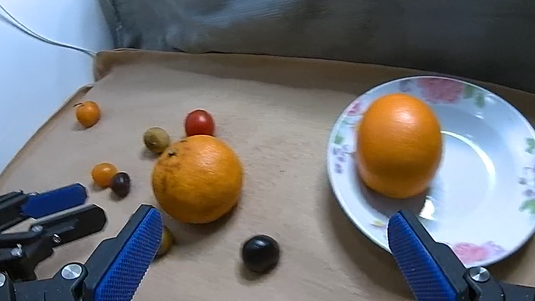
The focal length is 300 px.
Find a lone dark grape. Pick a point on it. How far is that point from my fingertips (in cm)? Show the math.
Where the fingertips would meet: at (274, 210), depth ≈ 12.9 cm
Lone dark grape: at (260, 252), depth ≈ 18.2 cm
Forward = object depth - fingertip depth = 18.2 - 12.9 = 5.3 cm
Right of the fingertips ≈ -0.9 cm
Down from the fingertips ≈ 4.4 cm
Distance = √(forward² + right² + down²) = √(5.3² + (-0.9)² + 4.4²) = 6.9 cm
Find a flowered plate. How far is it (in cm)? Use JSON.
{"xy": [512, 133], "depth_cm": 19.1}
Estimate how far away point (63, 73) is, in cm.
40.0
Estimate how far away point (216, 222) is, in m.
0.226
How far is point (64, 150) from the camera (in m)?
0.338
